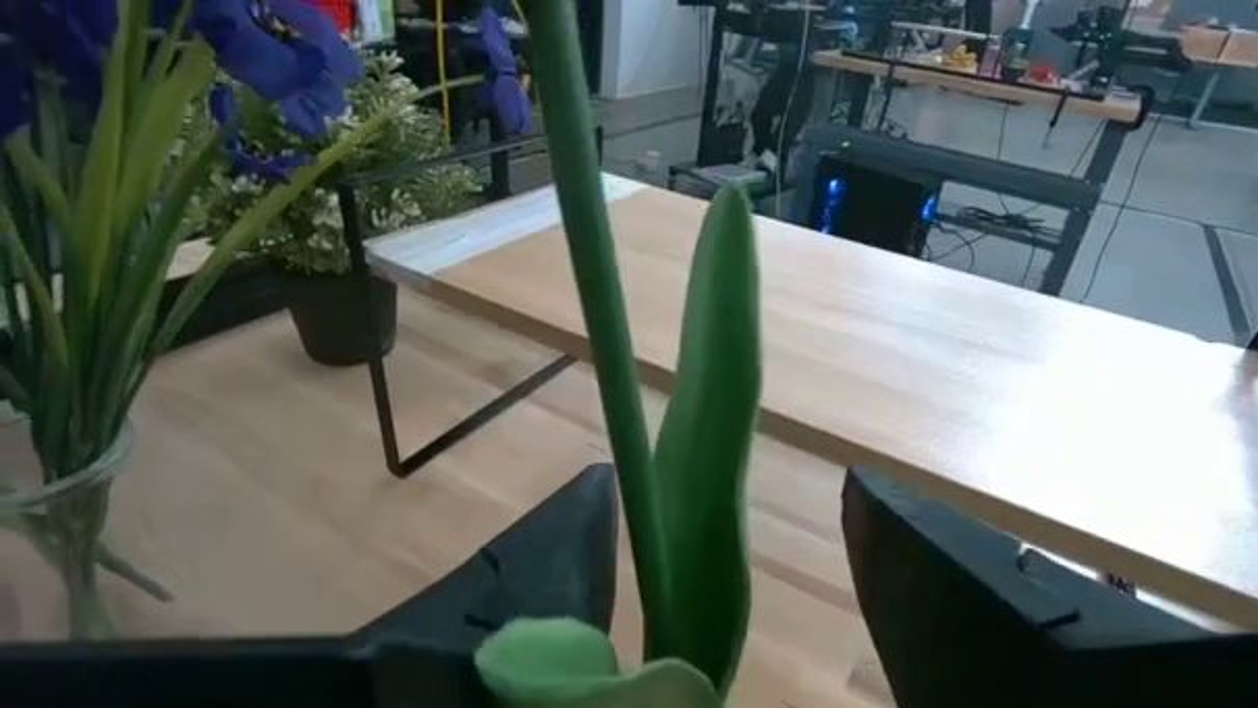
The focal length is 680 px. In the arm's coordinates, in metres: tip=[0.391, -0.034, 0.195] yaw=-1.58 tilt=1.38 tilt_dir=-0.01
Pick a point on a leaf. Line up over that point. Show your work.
Leaf: pixel (702, 447)
Going straight down, the gripper lands at: (742, 488)
Gap right in the image ~ -0.007 m
Gap up in the image ~ 0.001 m
Image right, in the arm's axes = (cos(yaw), sin(yaw)) = (cos(-1.58), sin(-1.58)) = (-0.009, -1.000)
Image up, in the arm's axes = (-sin(yaw), cos(yaw)) = (1.000, -0.009)
Move = gap right * image right + gap up * image up = -0.007 * (-0.009, -1.000) + 0.001 * (1.000, -0.009) = (0.001, 0.007) m
New position = tip + move = (0.391, -0.034) + (0.001, 0.007) = (0.392, -0.027) m
Distance to move = sqrt(0.001**2 + 0.007**2) = 0.007 m
Lined up to begin with (within 0.02 m)? 0.007 < 0.02, so yes
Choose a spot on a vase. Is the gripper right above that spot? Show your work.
Vase: pixel (52, 511)
Going straight down, the gripper lands at: (742, 488)
Gap right in the image ~ -0.188 m
Gap up in the image ~ 0.059 m (measured parallel to the ground, though from here the point appears below the landing spot)
Image right, in the arm's axes = (cos(yaw), sin(yaw)) = (cos(-1.58), sin(-1.58)) = (-0.009, -1.000)
Image up, in the arm's axes = (-sin(yaw), cos(yaw)) = (1.000, -0.009)
Move = gap right * image right + gap up * image up = -0.188 * (-0.009, -1.000) + 0.059 * (1.000, -0.009) = (0.061, 0.187) m
New position = tip + move = (0.391, -0.034) + (0.061, 0.187) = (0.452, 0.153) m
Distance to move = sqrt(0.061**2 + 0.187**2) = 0.197 m
Lined up (within 0.02 m)? 0.197 >= 0.02, so no
